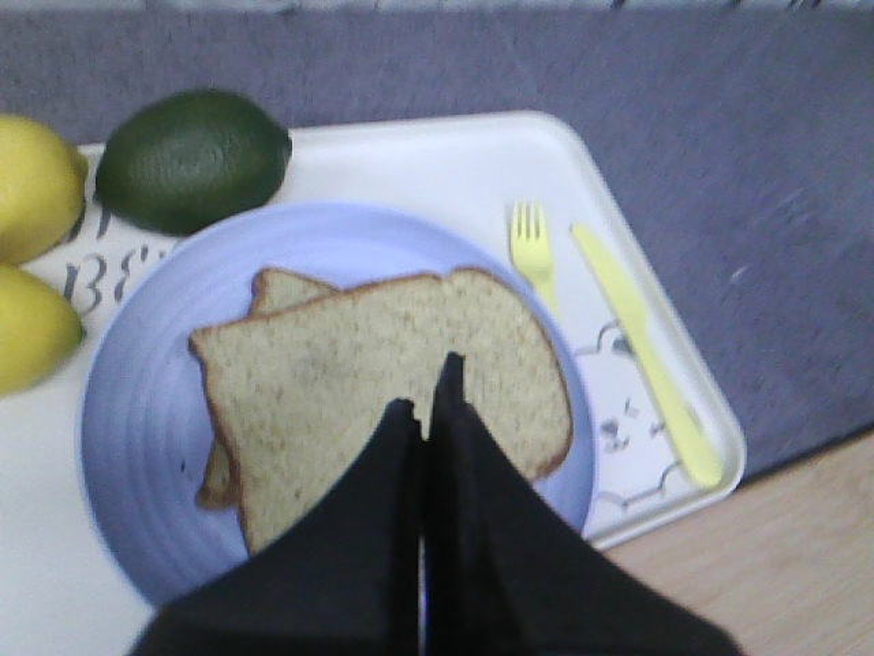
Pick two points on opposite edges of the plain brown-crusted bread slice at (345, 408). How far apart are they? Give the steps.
True size ≈ 13.7 cm
Edge pixels: (224, 440), (553, 355)
Size in pixels = √((553 − 224)² + (440 − 355)²) = 340 px
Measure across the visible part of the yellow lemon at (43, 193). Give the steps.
True size ≈ 5.5 cm
Edge pixels: (43, 125), (43, 252)
Size in pixels = 252 − 125 = 127 px
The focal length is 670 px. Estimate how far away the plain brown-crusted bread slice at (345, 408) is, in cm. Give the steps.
Distance = focal length × true size ÷ size in pixels = 670 × 13.7 ÷ 340 = 27.0 cm
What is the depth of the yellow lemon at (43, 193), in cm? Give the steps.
Distance = focal length × true size ÷ size in pixels = 670 × 5.5 ÷ 127 = 29.0 cm
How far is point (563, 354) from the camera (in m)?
0.34
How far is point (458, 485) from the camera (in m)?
0.09
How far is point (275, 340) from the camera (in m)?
0.28
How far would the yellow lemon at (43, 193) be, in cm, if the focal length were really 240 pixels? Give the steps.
Distance = focal length × true size ÷ size in pixels = 240 × 5.5 ÷ 127 = 10.4 cm
